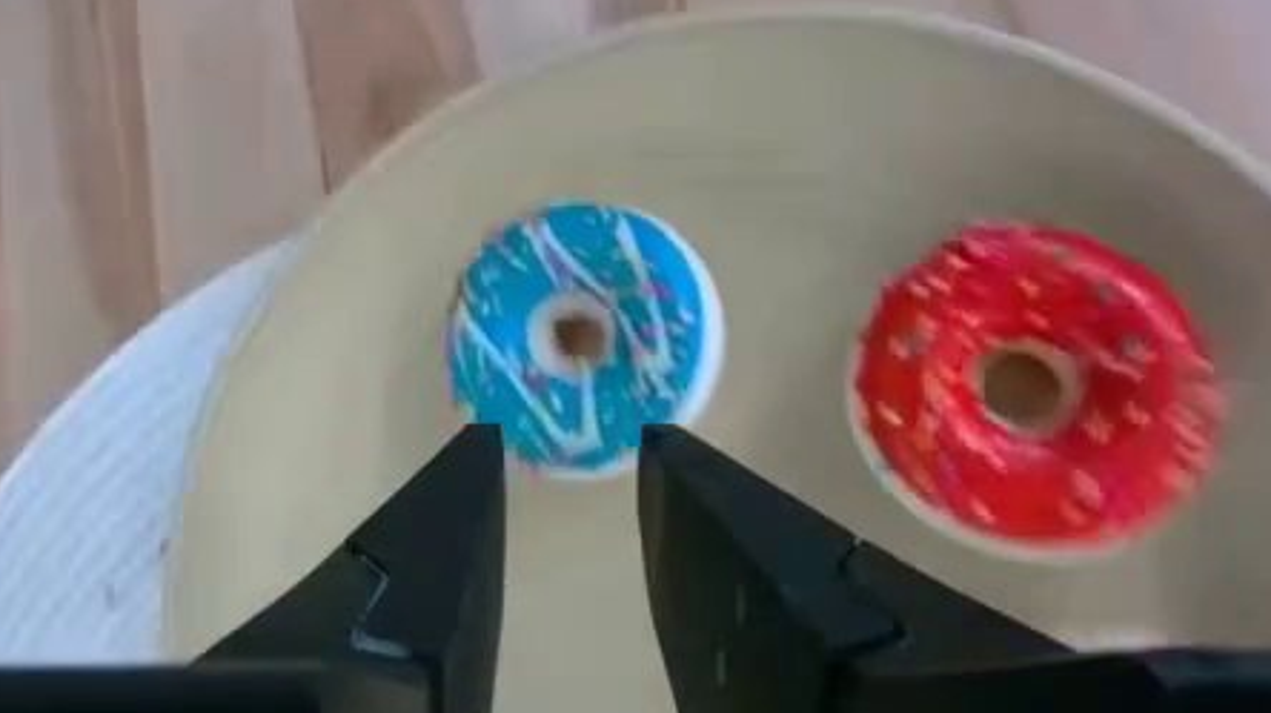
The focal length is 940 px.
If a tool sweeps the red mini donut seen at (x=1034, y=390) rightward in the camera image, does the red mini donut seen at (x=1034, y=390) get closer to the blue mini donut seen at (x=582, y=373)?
No.
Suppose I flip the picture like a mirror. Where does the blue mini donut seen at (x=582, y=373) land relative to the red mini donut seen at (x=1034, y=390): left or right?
Right.
